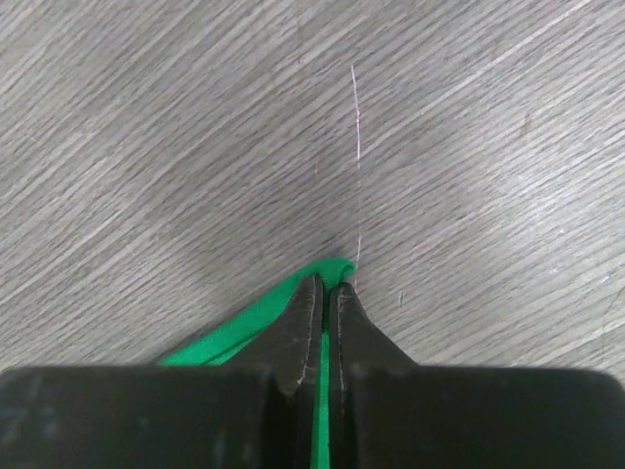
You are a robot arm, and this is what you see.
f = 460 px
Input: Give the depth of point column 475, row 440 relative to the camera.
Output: About 3.1 centimeters from the camera.
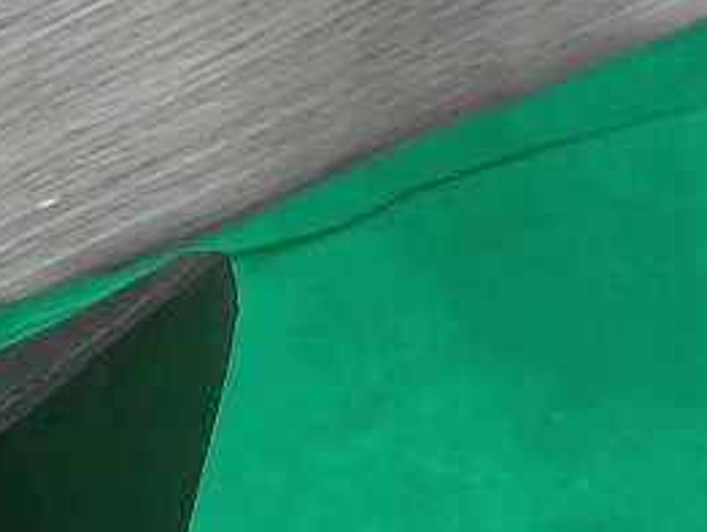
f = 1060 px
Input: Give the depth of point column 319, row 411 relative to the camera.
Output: About 22.9 centimeters from the camera.
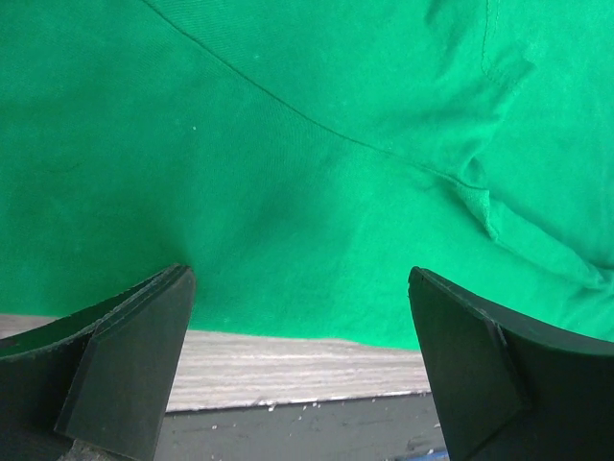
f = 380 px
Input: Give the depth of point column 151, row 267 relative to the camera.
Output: About 14.1 centimeters from the camera.
